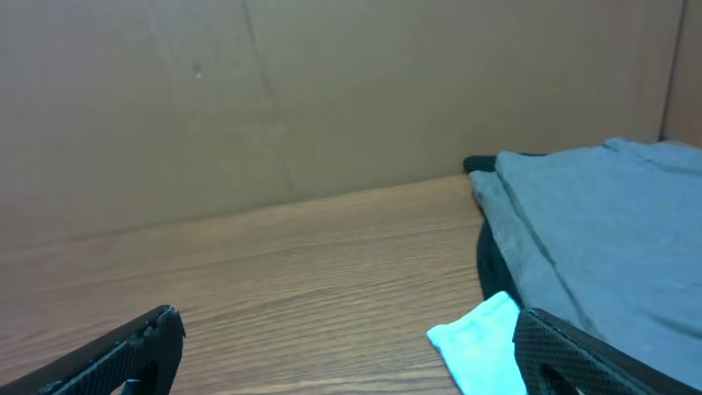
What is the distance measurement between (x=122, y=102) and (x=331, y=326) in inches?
19.64

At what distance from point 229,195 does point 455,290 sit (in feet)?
1.448

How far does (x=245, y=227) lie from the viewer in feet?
1.935

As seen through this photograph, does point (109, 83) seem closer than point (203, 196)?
Yes

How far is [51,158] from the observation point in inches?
23.78

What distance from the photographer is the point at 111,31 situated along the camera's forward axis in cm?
52.8

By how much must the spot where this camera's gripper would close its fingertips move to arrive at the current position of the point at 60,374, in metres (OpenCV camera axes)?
(-0.048, -0.005, -0.036)

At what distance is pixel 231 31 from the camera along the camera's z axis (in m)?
0.536

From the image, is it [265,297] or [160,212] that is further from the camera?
[160,212]

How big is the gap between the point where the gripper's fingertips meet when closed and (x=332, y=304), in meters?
0.298

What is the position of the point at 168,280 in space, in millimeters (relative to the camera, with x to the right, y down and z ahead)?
(-245, 115, 483)

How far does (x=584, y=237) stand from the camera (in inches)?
13.64

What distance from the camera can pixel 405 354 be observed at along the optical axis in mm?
306

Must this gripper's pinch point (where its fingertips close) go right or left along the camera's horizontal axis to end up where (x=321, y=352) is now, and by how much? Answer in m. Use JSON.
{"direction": "left", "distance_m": 0.024}

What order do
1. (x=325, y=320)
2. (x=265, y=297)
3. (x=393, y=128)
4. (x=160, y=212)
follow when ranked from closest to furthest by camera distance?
(x=325, y=320), (x=265, y=297), (x=393, y=128), (x=160, y=212)

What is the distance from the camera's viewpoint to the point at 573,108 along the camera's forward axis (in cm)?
60.7

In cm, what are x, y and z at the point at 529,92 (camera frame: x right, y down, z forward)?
(30.4, -17.3, 59.3)

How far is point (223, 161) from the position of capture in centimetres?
62.2

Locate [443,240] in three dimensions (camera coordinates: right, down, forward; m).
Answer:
(0.122, 0.057, 0.452)

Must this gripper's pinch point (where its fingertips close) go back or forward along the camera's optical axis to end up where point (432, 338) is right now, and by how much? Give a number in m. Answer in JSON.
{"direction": "forward", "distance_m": 0.217}

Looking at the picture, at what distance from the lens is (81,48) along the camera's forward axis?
536 mm

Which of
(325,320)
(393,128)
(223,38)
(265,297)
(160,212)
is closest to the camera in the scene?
(325,320)

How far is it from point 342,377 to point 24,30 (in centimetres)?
65.7

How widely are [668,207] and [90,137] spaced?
810mm

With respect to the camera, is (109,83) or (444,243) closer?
(444,243)

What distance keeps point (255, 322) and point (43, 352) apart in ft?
0.797

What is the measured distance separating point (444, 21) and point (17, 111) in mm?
696
